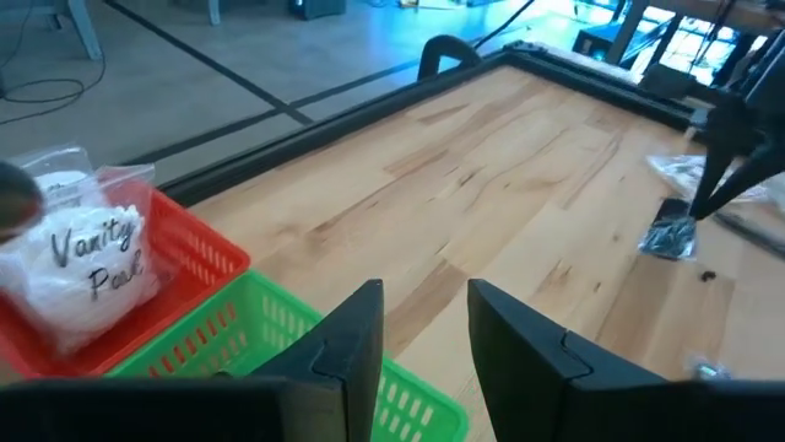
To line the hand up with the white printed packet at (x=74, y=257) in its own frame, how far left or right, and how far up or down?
Move 19.1 cm to the left and 3.7 cm down.

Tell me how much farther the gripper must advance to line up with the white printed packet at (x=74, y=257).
Close to 10.4 cm.

